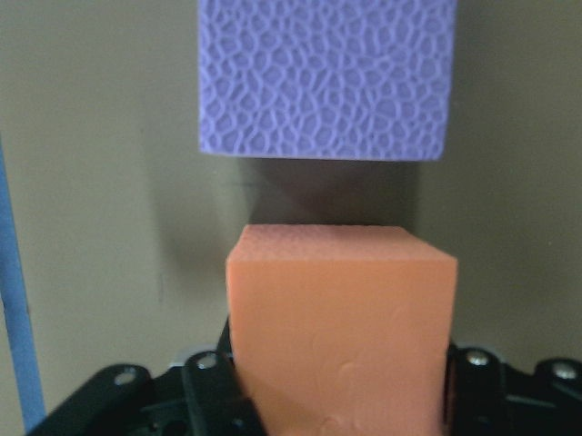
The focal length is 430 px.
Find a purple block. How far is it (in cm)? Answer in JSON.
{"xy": [324, 79], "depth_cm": 9.9}
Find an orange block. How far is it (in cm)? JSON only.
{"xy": [342, 308], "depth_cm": 10.5}
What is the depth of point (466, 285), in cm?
17.6
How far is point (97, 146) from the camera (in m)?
0.164
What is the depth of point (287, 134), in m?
0.101
